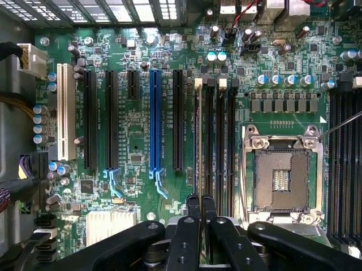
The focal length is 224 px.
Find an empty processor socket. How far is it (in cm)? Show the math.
Location: (281, 180)
Endpoints: (280, 212), (282, 149)
Size in the image = √((282 - 280)² + (212 - 149)²) = 63 px
Physical size ≈ 5.8 cm
Depth = focal length · physical size / size in the image = 224 · 5.8 / 63 = 20.6 cm
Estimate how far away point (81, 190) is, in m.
0.210
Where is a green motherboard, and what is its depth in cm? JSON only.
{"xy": [136, 141], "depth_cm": 20.9}
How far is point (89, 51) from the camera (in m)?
0.207
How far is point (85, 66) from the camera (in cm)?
20.8
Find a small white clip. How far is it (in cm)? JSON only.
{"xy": [198, 83], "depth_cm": 18.8}
